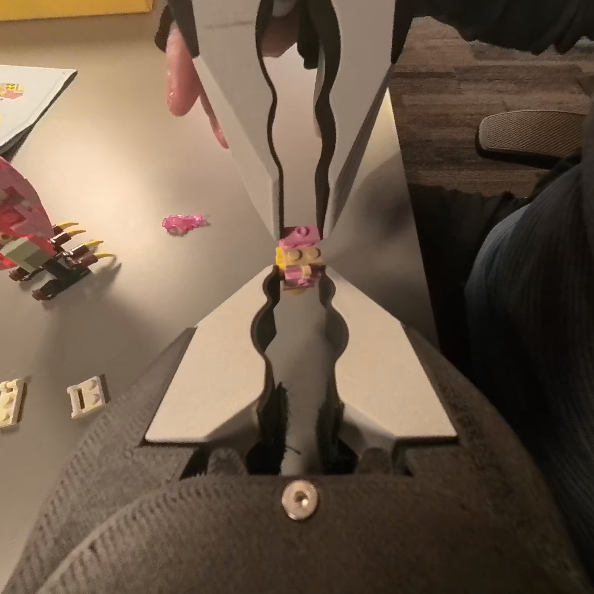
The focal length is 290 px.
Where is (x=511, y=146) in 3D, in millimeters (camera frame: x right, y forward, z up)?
(253, 341, 178)

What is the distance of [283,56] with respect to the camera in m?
0.304

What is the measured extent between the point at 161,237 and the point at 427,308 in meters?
0.180

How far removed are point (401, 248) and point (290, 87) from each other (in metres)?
0.202

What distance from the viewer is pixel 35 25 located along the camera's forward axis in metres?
0.340

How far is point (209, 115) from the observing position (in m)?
0.137

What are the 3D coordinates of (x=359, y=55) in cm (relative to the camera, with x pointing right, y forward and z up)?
(2.1, 9.9, 8.1)

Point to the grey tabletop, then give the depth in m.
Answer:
(117, 163), 0.236 m

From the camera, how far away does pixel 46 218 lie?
156mm

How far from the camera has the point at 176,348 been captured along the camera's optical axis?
0.287ft

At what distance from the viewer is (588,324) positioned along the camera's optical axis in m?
0.144

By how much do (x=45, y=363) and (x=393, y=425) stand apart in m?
0.187

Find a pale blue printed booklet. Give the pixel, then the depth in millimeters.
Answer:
(8, 102), 273 millimeters

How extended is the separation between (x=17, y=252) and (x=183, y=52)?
5.03 inches

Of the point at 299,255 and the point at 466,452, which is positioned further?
the point at 299,255

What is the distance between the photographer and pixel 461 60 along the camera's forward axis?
58.89 inches

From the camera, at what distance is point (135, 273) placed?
18.9cm

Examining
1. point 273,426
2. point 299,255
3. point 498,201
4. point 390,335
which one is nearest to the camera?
point 390,335

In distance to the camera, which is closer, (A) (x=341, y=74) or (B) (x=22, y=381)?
(A) (x=341, y=74)
